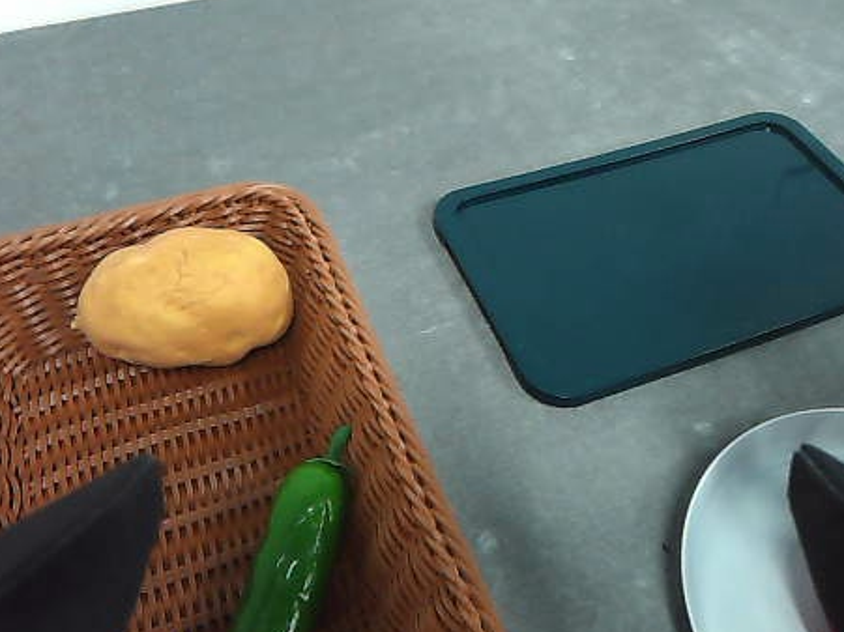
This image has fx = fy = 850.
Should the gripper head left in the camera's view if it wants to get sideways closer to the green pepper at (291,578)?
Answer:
Yes.
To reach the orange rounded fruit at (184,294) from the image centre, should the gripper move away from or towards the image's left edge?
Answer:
Towards.
